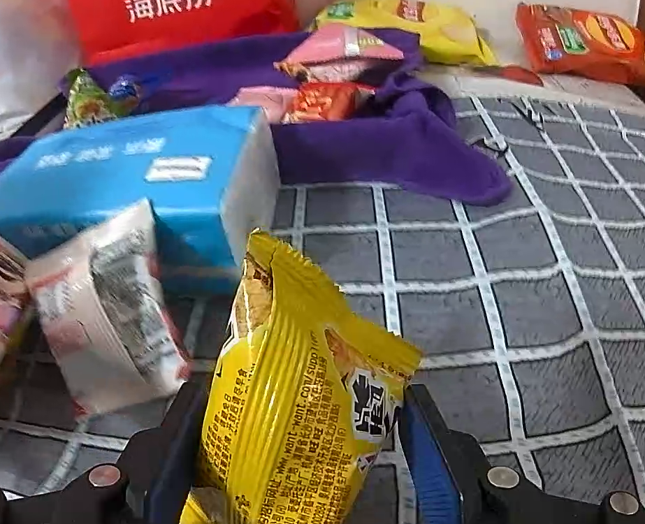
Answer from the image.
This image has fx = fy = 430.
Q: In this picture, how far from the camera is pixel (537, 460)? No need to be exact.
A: 124 millimeters
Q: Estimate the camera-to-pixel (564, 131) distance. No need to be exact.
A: 274 millimeters
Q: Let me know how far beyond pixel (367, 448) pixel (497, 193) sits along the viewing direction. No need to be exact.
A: 132 millimeters
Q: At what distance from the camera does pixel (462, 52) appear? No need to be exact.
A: 365 millimeters
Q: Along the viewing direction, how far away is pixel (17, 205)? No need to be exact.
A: 168 millimeters
